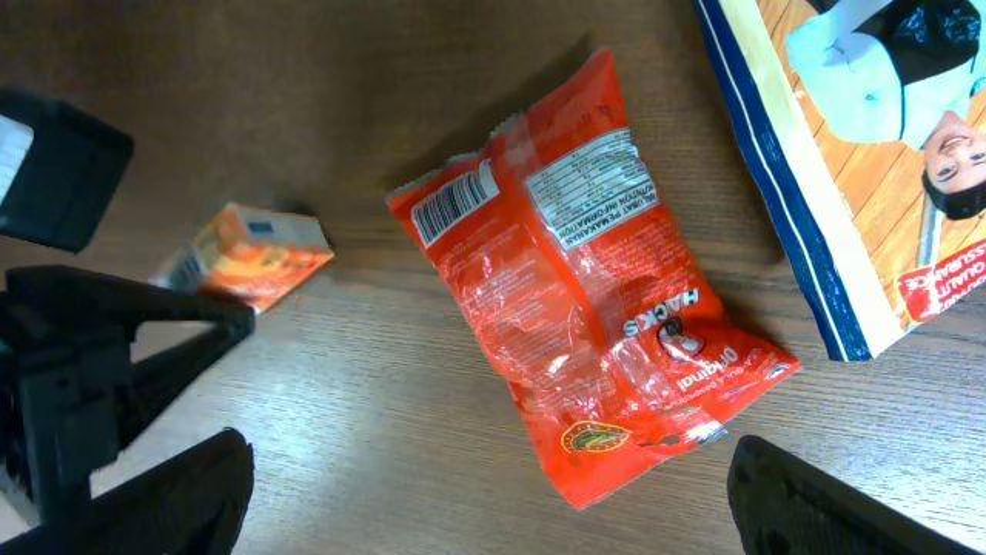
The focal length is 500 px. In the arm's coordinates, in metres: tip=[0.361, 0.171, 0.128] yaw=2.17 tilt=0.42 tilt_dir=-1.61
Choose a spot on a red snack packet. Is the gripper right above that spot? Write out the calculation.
Red snack packet: pixel (593, 278)
Spot straight below the gripper: (579, 325)
Error right in the image ≈ 0.005 m
Error up in the image ≈ 0.018 m
Image right, in the arm's axes = (cos(yaw), sin(yaw)) = (cos(2.17), sin(2.17)) = (-0.564, 0.826)
Image up, in the arm's axes = (-sin(yaw), cos(yaw)) = (-0.826, -0.564)
Move = error right × image right + error up × image up = 0.005 × (-0.564, 0.826) + 0.018 × (-0.826, -0.564) = (-0.018, -0.006) m
Goal = tip + move = (0.361, 0.171) + (-0.018, -0.006) = (0.343, 0.165) m
Distance to move = √((-0.018)² + (-0.006)²) = 0.019 m
Lined up (within 0.02 m)? 0.019 < 0.02, so yes
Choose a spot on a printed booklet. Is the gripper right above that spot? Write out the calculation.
Printed booklet: pixel (863, 170)
Spot straight below the gripper: (579, 325)
Error right in the image ≈ 0.082 m
Error up in the image ≈ 0.056 m
Image right, in the arm's axes = (cos(yaw), sin(yaw)) = (cos(2.17), sin(2.17)) = (-0.564, 0.826)
Image up, in the arm's axes = (-sin(yaw), cos(yaw)) = (-0.826, -0.564)
Move = error right × image right + error up × image up = 0.082 × (-0.564, 0.826) + 0.056 × (-0.826, -0.564) = (-0.093, 0.036) m
Goal = tip + move = (0.361, 0.171) + (-0.093, 0.036) = (0.268, 0.207) m
Distance to move = √((-0.093)² + 0.036²) = 0.100 m
Lined up (within 0.02 m)? 0.100 ≥ 0.02, so no
